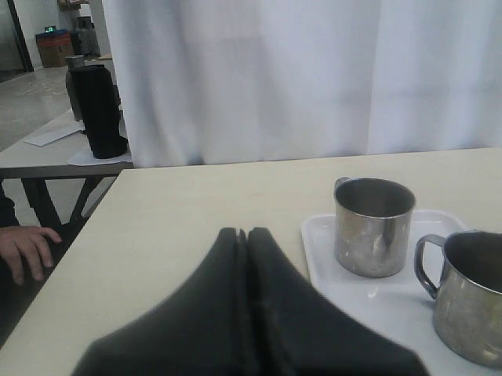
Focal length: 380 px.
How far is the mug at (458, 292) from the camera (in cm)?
32.3
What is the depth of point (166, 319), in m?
0.065
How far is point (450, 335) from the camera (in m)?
0.336
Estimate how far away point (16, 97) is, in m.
4.095
